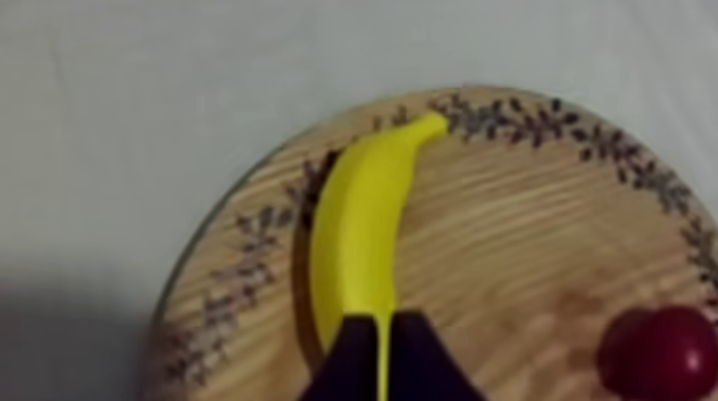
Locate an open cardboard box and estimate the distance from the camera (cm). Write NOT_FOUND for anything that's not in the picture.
NOT_FOUND
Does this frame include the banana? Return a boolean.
true
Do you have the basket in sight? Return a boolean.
false
